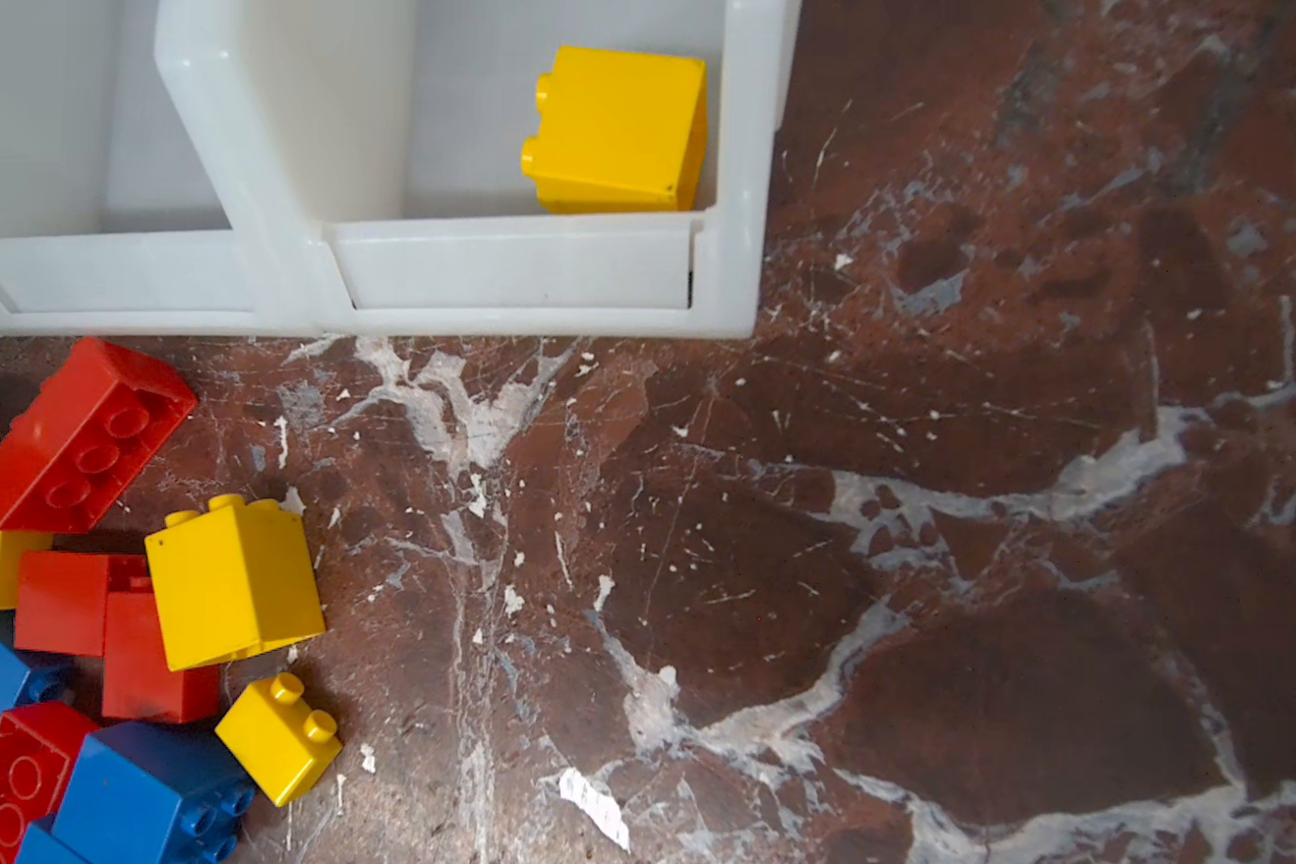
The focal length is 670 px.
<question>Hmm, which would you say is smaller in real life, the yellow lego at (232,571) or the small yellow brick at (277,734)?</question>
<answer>the small yellow brick</answer>
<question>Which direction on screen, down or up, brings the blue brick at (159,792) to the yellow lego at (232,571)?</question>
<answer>up</answer>
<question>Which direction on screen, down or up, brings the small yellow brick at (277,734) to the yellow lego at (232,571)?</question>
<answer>up</answer>
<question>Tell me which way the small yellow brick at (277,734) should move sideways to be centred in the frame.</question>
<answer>right</answer>
